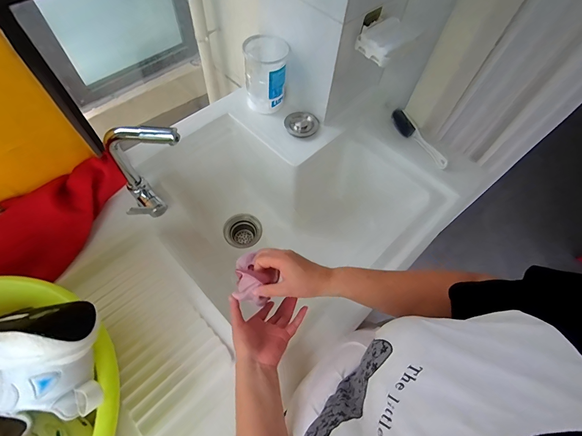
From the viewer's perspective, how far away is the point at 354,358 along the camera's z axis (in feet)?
1.344

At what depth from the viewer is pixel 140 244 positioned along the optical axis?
2.107 feet

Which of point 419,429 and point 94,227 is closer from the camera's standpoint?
point 419,429

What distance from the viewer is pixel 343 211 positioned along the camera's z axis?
37.02 inches

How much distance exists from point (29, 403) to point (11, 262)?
324 millimetres

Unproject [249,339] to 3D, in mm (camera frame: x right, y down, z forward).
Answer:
(-63, 185, 460)

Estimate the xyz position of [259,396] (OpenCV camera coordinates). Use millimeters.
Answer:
(-43, 246, 417)

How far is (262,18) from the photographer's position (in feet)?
2.297

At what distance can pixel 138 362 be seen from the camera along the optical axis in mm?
540

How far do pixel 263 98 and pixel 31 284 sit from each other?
0.586 meters

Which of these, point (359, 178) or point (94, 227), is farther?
point (359, 178)

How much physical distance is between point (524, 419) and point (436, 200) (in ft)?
2.098

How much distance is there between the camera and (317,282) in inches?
17.78

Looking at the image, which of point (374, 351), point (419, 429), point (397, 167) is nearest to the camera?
point (419, 429)

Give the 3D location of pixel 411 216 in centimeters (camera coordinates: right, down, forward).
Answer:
(33.0, -0.4, 82.8)

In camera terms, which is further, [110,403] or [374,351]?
[110,403]

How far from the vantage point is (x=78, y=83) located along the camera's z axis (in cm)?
115.8

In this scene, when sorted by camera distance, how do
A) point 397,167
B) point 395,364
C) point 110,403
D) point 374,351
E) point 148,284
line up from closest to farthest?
point 395,364 < point 374,351 < point 110,403 < point 148,284 < point 397,167

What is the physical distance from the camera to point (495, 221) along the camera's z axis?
73.41 inches

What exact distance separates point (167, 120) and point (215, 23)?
47.2 cm

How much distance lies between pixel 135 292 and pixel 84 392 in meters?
0.257

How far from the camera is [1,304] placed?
45.7cm

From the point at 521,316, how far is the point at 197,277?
557 millimetres
